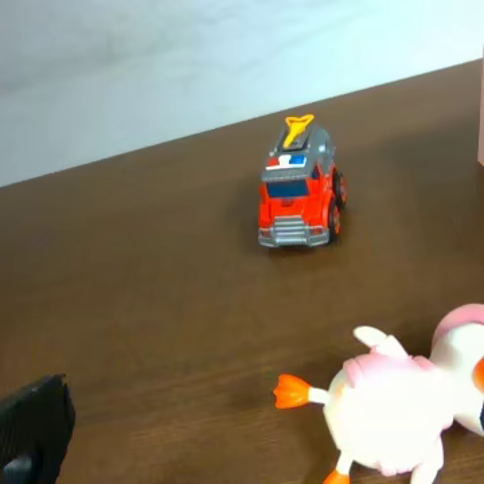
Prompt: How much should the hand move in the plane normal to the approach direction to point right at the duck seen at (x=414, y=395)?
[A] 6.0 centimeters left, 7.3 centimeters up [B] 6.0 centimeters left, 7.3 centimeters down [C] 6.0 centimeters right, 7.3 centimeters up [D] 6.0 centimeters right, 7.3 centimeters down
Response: D

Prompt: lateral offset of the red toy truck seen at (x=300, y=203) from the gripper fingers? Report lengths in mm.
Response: 15 millimeters right

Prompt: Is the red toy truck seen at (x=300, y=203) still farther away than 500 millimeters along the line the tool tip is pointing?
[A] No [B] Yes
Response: A

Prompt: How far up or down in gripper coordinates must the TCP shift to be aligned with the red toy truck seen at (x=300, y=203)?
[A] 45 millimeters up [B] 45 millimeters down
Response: B

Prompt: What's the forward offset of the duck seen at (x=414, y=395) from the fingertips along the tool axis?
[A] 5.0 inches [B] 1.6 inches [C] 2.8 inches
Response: C

